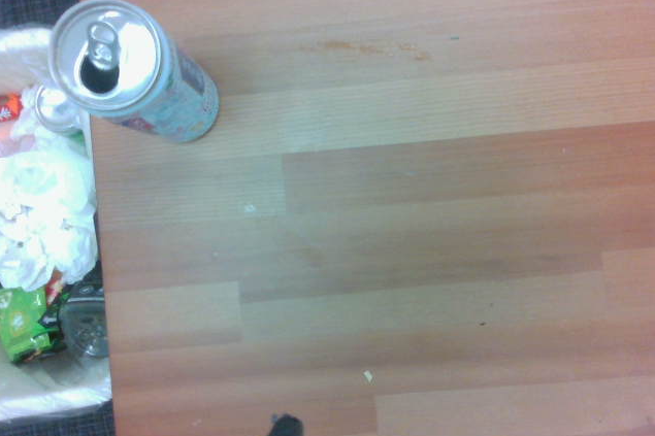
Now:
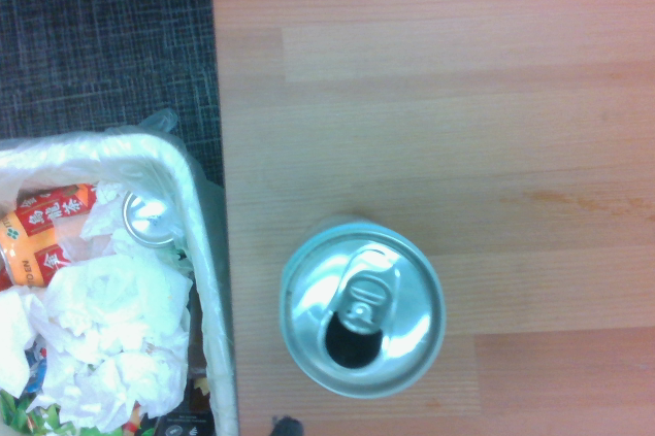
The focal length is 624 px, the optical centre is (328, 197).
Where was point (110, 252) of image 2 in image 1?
[35, 148]
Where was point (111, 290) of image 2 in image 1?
[36, 179]
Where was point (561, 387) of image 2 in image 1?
[349, 191]
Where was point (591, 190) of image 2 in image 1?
[369, 38]
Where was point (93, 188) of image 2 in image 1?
[20, 97]
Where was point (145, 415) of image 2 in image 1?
[66, 283]
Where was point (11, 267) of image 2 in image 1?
out of view
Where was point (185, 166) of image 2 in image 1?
hidden
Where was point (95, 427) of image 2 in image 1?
[20, 287]
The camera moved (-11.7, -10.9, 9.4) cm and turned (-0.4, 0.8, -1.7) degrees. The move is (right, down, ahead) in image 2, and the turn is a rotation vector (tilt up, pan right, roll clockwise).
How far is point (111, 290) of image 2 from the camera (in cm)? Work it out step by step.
In image 1: (36, 179)
Lens distortion: small
With the camera's turn undone = (36, 179) rotated by (0.4, -0.8, 1.7) degrees = (26, 166)
Shift in y = 166 − 290 = -124 px
Pixels from centre = 166 − 197 = -31 px
Depth = (focal length × move down − pixels from centre × move ahead) ÷ shift = (624 × (-10.9) − (-31) × 9.4) ÷ (-124) = (-6801.6 − (-291.4)) ÷ (-124) = -6510.2 ÷ (-124) = 52.5 cm
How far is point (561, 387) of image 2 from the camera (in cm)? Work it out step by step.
In image 1: (349, 191)
Lens distortion: small
With the camera's turn undone = (349, 191) rotated by (0.4, -0.8, 1.7) degrees = (341, 187)
Shift in x = 341 − 561 = -220 px
Pixels from centre = 341 − 328 = 13 px
Depth = (focal length × move right − pixels from centre × move ahead) ÷ shift = (624 × (-11.7) − 13 × 9.4) ÷ (-220) = (-7300.8 − 122.2) ÷ (-220) = -7423 ÷ (-220) = 33.7 cm
